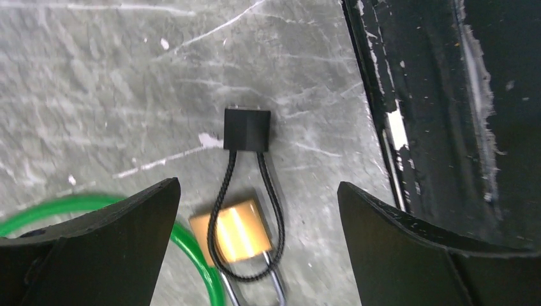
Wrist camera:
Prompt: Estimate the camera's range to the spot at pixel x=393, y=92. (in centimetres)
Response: 20.4 centimetres

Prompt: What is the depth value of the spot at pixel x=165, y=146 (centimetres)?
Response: 22.5 centimetres

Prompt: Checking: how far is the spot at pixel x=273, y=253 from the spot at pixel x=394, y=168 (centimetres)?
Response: 12.2 centimetres

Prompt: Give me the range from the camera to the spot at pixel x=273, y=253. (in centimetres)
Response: 23.6 centimetres

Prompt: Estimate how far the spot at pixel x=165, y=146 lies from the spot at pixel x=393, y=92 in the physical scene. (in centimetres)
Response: 18.3 centimetres

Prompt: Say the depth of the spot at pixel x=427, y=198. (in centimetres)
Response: 21.7 centimetres

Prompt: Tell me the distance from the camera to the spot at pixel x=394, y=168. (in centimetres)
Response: 21.5 centimetres

